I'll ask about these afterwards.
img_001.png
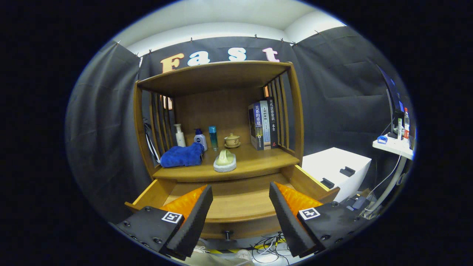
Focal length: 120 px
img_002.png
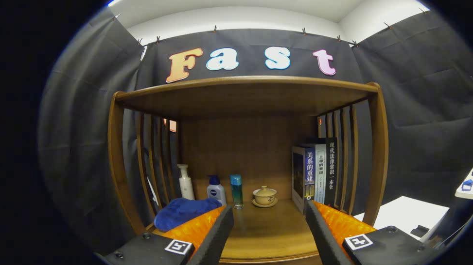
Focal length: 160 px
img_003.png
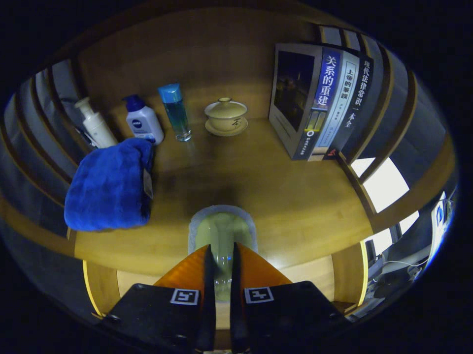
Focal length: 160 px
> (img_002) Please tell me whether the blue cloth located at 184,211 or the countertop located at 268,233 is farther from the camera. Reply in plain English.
The blue cloth lies farther out.
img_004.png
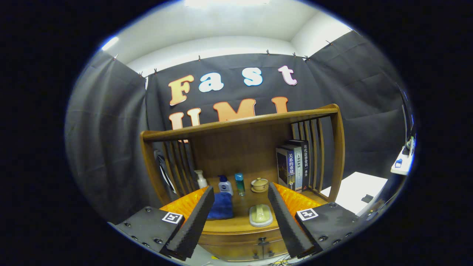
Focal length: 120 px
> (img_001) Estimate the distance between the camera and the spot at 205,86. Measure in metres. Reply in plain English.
I'd estimate 0.513 metres.
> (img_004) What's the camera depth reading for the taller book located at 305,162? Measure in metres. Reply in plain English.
That's 0.437 metres.
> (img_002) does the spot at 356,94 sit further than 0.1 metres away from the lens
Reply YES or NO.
YES
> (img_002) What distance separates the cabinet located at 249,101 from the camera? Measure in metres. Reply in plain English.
0.361 metres from the camera.
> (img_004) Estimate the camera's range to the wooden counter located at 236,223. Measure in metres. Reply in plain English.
Depth: 0.320 metres.
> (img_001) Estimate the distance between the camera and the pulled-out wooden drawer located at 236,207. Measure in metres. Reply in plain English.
0.330 metres or so.
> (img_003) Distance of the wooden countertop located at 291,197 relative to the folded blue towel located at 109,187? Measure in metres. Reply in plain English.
Best guess: 0.270 metres.
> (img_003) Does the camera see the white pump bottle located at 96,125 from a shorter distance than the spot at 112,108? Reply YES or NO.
YES
